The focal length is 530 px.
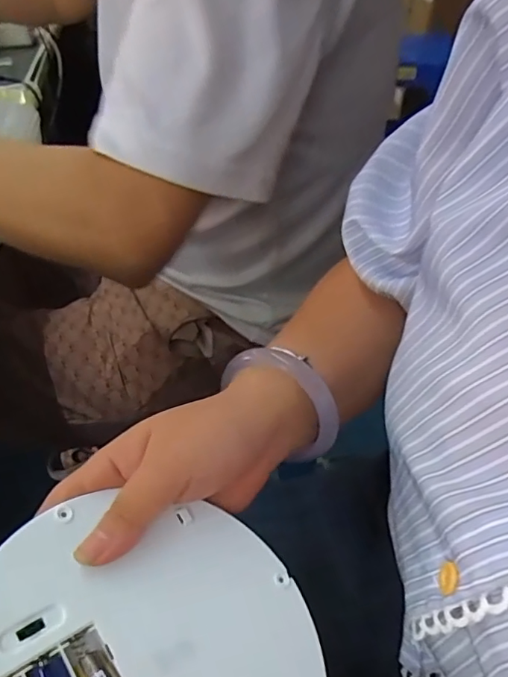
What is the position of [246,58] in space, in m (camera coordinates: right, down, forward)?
(-0.009, -0.174, 0.360)

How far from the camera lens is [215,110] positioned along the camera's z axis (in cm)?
36.2

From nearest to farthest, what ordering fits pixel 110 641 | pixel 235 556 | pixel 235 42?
1. pixel 110 641
2. pixel 235 556
3. pixel 235 42

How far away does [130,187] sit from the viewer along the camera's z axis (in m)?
0.361

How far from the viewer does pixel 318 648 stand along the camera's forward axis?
0.223 m

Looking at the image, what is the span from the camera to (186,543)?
0.749ft

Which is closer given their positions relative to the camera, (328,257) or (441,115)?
(441,115)

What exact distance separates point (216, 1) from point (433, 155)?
17.9 cm

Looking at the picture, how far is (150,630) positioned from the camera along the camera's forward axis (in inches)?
7.91

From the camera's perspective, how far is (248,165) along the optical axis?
1.282ft

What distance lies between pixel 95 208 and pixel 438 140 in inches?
8.40

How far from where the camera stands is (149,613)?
0.671 feet

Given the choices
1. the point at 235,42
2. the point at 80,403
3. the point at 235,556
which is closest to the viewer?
the point at 235,556

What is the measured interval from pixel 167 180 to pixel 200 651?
11.27 inches

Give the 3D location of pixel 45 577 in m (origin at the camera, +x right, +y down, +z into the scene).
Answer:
(-0.085, 0.098, 0.196)

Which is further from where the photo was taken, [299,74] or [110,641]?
[299,74]

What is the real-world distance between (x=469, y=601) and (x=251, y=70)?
323 mm

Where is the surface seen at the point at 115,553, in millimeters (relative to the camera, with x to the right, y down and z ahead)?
(-58, 89, 204)

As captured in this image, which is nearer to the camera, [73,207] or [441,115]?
[441,115]

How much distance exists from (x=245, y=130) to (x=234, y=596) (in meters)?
0.293

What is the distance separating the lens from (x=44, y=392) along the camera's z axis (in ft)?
2.007

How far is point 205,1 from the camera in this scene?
348 millimetres

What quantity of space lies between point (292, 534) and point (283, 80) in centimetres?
32.8
